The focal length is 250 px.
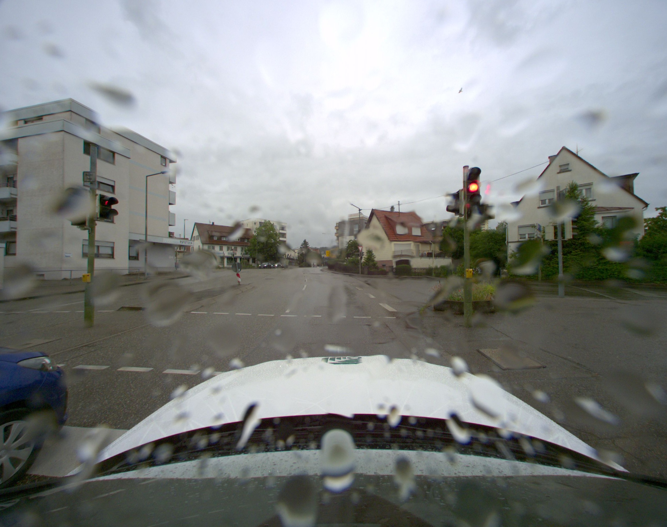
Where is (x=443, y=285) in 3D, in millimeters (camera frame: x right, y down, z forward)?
(3302, 736, 7843)

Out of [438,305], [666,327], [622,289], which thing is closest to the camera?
[666,327]

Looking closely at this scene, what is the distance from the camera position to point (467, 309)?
549 centimetres

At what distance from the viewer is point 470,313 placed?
656cm

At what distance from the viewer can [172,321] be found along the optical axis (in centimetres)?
643

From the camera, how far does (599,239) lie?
1753cm

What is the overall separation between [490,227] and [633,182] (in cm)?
1183

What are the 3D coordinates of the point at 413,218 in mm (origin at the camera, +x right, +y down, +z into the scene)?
(11638, -6686, 38431)

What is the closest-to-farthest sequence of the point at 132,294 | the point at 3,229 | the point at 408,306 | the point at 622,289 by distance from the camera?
the point at 408,306, the point at 132,294, the point at 622,289, the point at 3,229

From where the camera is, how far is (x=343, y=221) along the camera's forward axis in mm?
64696

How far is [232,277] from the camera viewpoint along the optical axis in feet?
47.9

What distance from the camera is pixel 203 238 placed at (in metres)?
70.1

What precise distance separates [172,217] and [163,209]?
1.48 m

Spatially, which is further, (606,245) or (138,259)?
(138,259)

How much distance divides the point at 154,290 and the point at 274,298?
25.0ft

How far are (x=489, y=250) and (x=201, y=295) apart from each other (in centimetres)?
2865

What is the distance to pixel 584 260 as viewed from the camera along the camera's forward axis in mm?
17836

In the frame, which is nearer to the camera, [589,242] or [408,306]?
[408,306]

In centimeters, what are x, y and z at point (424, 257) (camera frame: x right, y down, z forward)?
(1061, -53, 3082)

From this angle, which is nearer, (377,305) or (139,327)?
(139,327)

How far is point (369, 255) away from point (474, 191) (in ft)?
88.2

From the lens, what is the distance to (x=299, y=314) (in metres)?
7.47

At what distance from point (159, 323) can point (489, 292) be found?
29.7 feet
